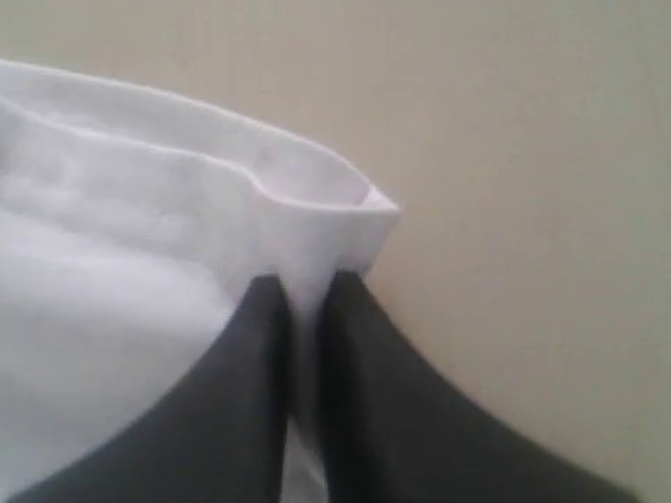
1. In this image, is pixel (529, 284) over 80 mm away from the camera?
yes
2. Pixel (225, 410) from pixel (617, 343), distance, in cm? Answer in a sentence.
Going straight from pixel (225, 410) to pixel (617, 343) covers 8.8 cm.
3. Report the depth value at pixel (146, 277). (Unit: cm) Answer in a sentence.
The distance between the lens and pixel (146, 277) is 14.0 cm.
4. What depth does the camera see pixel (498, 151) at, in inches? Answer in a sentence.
Seen from the camera, pixel (498, 151) lies at a depth of 5.5 in.
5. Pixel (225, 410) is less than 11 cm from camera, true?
yes
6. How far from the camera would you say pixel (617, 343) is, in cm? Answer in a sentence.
The camera is separated from pixel (617, 343) by 13.7 cm.
